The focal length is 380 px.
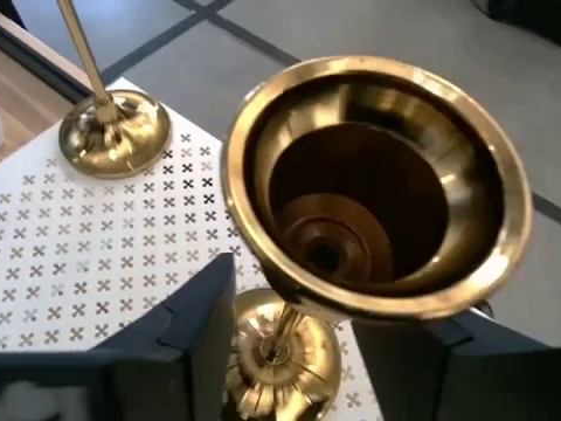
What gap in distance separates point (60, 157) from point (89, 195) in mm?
35

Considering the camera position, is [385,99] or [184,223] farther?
[184,223]

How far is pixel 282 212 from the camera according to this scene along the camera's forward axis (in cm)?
9.3

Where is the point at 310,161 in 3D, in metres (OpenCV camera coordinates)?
(0.007, -0.011, 0.091)

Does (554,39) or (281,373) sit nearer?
(281,373)

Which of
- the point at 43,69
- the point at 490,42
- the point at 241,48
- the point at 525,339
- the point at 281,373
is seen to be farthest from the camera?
the point at 490,42

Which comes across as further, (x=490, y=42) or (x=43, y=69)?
(x=490, y=42)

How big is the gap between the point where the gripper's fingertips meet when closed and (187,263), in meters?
0.107

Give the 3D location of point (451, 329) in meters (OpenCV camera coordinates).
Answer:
(0.030, 0.021, 0.068)

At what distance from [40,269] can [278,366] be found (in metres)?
0.131

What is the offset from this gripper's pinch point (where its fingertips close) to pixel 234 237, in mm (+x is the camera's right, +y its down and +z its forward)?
(-31, -3, 101)

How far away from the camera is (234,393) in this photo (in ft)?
0.537

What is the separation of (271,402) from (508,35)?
7.796ft

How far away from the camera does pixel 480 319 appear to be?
0.071 m

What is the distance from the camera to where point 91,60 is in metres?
0.184

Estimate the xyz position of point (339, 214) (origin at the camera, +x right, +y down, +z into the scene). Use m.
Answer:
(0.015, 0.001, 0.098)

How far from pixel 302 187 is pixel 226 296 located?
1.26 inches

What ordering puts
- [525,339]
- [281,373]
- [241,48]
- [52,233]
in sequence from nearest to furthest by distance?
[525,339] → [281,373] → [52,233] → [241,48]

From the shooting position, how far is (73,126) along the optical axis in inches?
8.75

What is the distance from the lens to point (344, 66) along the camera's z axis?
0.253ft

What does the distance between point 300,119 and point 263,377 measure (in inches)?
4.82

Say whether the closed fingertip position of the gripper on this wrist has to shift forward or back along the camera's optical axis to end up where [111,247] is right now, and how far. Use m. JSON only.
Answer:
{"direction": "forward", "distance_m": 0.091}

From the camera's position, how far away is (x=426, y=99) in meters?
0.078

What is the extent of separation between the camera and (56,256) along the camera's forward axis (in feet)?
0.636

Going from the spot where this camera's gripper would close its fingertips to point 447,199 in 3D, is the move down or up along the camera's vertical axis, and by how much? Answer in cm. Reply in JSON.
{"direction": "up", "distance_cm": 2.0}

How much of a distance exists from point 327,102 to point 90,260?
0.166 m

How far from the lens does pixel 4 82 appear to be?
42.6cm
